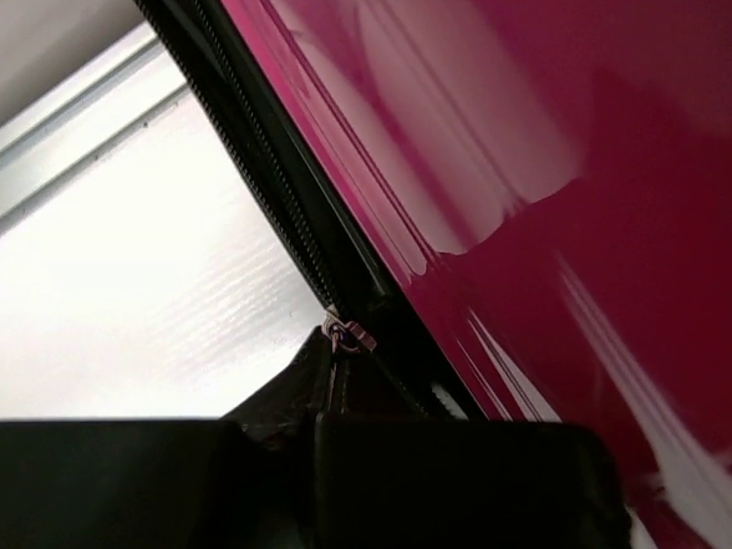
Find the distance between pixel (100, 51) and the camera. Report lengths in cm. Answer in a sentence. Looking through the camera, pixel (100, 51) is about 24.6 cm away.
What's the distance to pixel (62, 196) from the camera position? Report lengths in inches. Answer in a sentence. The depth of pixel (62, 196) is 9.7 in.
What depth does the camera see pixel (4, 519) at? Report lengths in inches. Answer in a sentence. The camera is separated from pixel (4, 519) by 1.1 in.
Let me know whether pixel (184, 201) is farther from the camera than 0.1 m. Yes.
